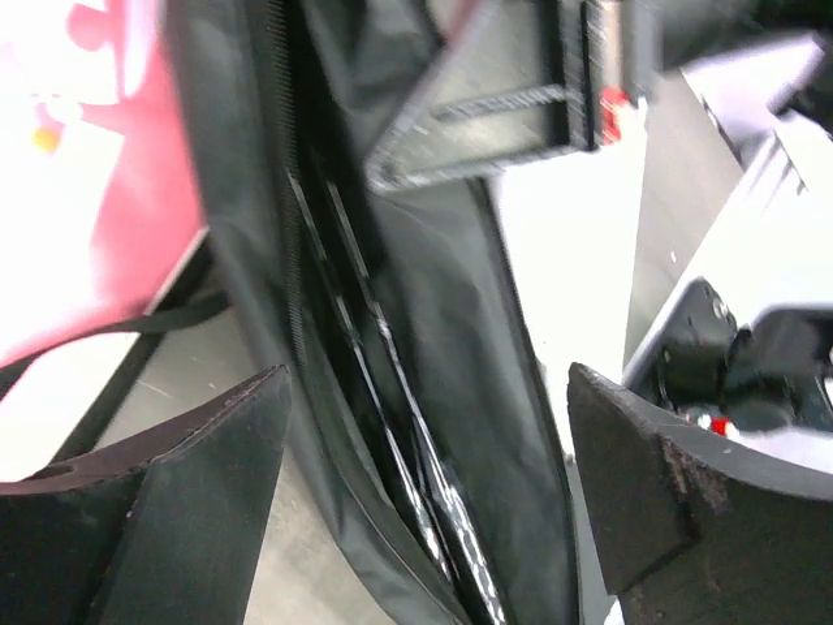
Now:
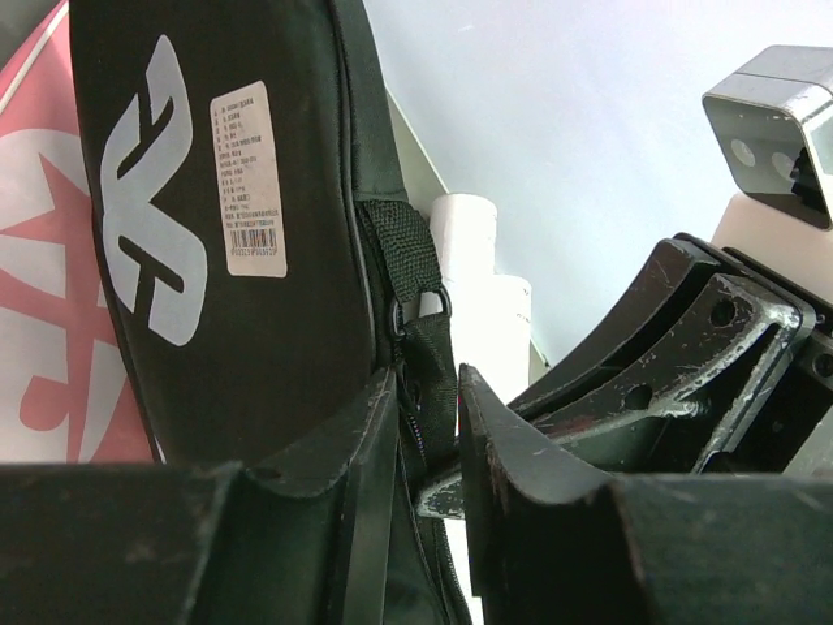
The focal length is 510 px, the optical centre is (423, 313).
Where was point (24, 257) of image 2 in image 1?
out of view
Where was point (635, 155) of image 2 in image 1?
out of view
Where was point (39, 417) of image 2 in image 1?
[87, 41]
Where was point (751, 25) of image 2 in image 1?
out of view
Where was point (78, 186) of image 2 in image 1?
out of view
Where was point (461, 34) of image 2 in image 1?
out of view
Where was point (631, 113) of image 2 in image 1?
out of view
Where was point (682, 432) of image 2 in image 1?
moved
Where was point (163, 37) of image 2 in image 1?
out of view
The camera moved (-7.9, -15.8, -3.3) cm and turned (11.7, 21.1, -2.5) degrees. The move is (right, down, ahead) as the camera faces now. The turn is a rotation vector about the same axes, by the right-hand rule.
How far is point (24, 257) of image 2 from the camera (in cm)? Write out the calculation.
In image 1: out of view, so can't triangulate
Depth by eye ≈ 25.6 cm
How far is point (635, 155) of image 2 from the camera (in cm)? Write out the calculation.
In image 1: out of view, so can't triangulate
Depth by eye ≈ 52.3 cm
